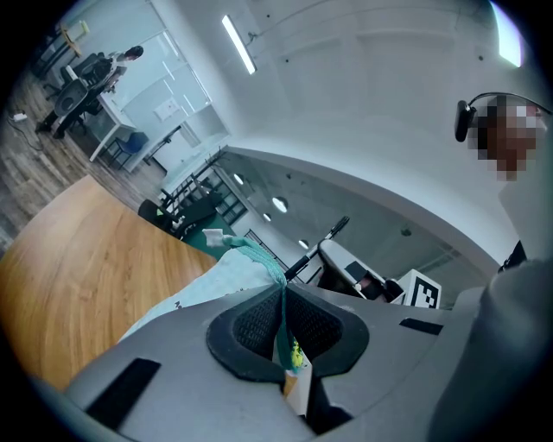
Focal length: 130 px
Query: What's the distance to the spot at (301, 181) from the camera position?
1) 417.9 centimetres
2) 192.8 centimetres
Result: 1
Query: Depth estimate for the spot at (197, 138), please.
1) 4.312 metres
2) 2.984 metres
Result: 1
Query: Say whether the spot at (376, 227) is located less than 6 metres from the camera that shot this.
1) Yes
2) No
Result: 1
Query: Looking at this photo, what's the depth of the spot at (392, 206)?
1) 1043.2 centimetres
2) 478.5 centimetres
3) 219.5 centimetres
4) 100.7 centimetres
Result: 4
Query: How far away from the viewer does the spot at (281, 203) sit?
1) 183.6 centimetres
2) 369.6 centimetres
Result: 2
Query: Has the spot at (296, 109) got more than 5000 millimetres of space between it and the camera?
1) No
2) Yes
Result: 1
